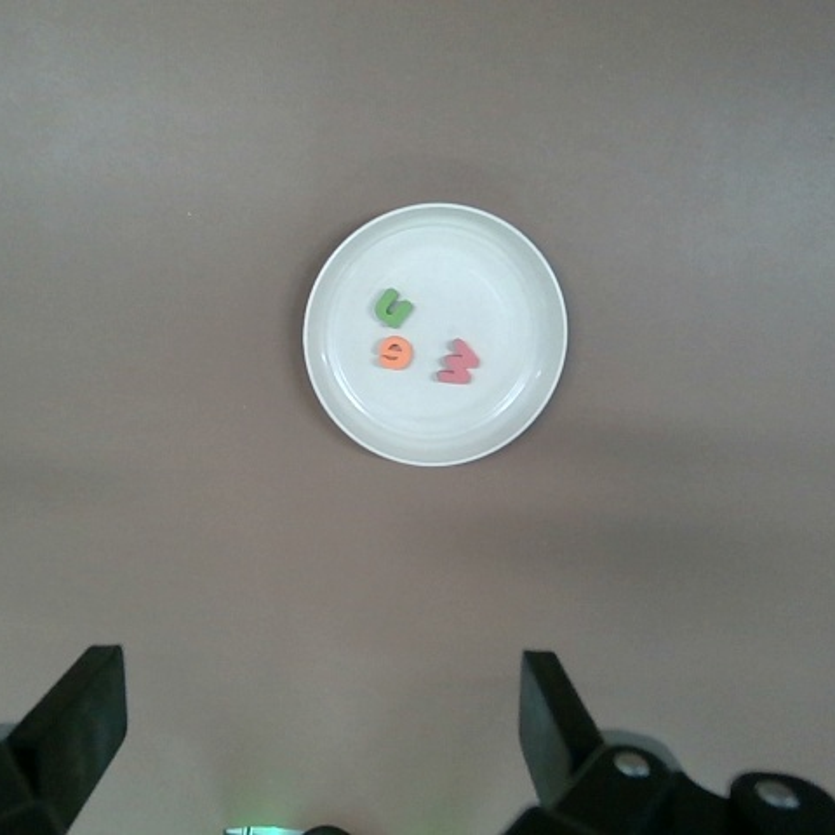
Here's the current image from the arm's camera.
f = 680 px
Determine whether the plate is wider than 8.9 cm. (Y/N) Y
